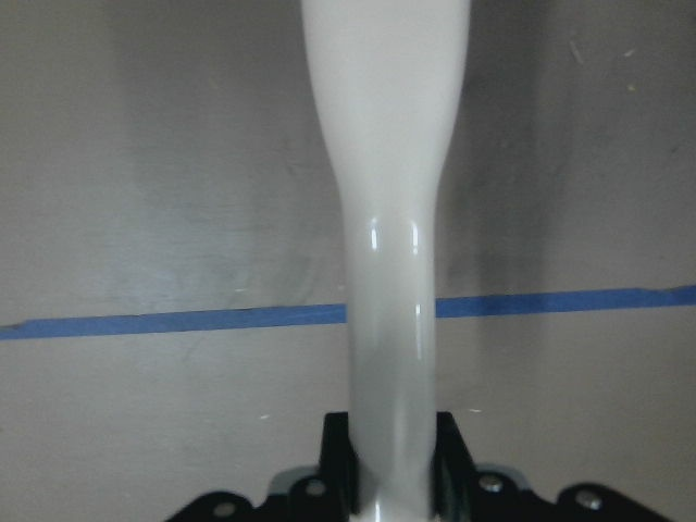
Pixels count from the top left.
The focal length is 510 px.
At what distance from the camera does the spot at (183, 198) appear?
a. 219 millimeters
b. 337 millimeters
a.
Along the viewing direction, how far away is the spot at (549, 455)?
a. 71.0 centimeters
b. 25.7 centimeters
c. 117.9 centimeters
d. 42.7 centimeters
b.
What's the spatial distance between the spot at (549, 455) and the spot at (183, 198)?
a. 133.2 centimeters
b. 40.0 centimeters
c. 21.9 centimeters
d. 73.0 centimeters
c.
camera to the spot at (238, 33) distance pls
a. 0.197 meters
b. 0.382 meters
a.
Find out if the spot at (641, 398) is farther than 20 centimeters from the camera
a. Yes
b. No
a.
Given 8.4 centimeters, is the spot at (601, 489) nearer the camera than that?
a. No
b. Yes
a.
